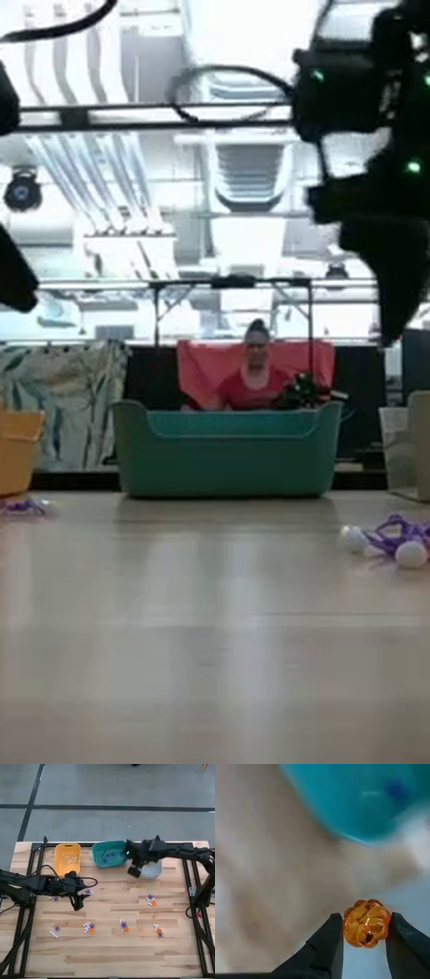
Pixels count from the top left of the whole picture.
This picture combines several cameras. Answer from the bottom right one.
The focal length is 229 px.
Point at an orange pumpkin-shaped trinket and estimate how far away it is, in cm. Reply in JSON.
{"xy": [365, 924], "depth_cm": 9.8}
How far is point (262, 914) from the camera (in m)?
0.21
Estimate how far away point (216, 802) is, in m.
0.20
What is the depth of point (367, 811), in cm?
23.3
